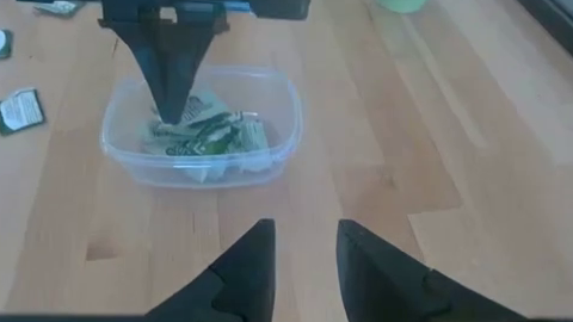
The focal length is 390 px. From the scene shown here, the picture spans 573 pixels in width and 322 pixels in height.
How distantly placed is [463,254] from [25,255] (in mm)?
305

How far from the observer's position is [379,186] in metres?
0.307

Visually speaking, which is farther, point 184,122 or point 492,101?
point 492,101

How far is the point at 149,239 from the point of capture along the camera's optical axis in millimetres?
269

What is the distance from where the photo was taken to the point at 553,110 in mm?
373

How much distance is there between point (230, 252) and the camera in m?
0.082

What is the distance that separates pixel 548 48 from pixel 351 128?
26.0 cm

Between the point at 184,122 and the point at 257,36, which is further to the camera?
the point at 257,36

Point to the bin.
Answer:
[281, 132]

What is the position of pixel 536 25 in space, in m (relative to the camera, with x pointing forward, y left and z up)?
(0.462, -0.286, 0.155)

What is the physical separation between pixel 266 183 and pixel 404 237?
110 mm

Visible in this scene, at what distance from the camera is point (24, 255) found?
0.256m

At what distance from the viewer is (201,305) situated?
0.060 meters

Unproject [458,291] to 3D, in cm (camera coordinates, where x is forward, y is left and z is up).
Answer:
(6.6, -2.9, -2.2)

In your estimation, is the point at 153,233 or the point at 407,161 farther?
the point at 407,161

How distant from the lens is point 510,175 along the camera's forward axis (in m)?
0.321

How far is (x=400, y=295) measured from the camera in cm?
6.5

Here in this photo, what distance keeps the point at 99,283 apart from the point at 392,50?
1.160ft
